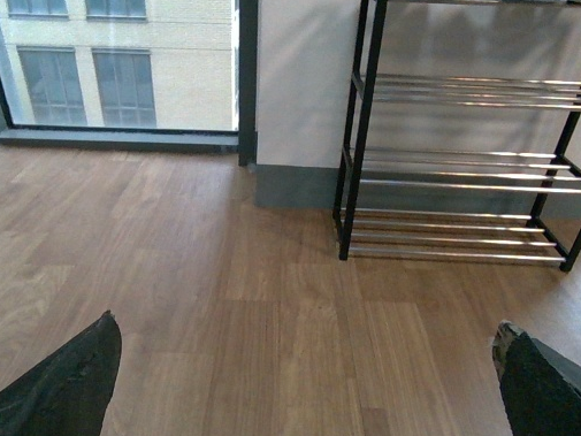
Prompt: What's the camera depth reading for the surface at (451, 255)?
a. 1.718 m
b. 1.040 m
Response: b. 1.040 m

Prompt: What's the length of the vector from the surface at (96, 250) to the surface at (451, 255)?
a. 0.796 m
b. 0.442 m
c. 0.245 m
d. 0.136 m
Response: a. 0.796 m

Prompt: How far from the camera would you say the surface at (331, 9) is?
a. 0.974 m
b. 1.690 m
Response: a. 0.974 m

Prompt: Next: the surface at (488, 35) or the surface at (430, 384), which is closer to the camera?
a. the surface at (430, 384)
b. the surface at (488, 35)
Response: a. the surface at (430, 384)

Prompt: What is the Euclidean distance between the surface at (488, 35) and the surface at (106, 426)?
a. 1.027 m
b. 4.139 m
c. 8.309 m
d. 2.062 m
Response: a. 1.027 m

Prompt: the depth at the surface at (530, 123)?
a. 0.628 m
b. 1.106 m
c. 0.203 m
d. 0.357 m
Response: b. 1.106 m

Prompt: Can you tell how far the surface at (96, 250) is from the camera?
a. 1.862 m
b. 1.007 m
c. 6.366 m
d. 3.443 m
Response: b. 1.007 m

